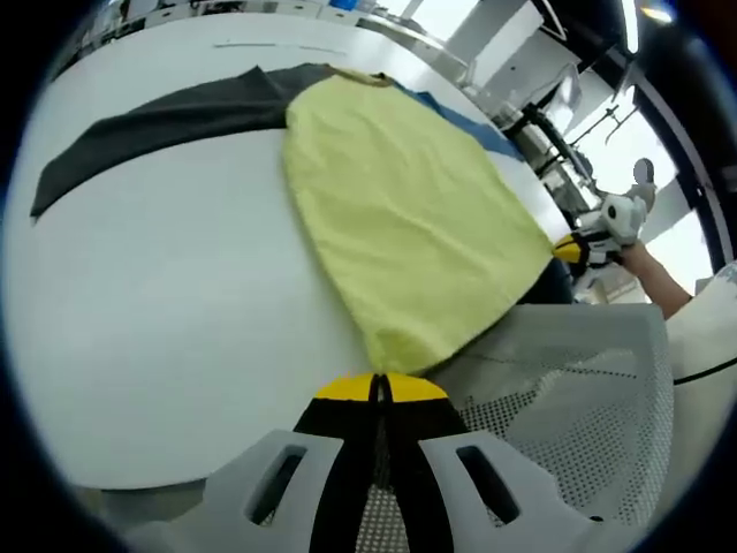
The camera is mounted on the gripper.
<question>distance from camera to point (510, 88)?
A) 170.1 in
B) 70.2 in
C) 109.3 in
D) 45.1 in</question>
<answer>C</answer>
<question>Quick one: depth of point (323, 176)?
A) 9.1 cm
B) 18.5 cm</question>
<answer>B</answer>
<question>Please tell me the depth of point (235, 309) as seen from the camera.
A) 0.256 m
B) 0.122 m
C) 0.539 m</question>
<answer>B</answer>
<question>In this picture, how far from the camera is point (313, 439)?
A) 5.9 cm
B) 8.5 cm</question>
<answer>A</answer>
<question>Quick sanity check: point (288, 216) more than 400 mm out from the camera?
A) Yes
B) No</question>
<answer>B</answer>
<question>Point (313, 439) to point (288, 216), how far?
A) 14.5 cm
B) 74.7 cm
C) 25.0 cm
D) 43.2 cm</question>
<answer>A</answer>
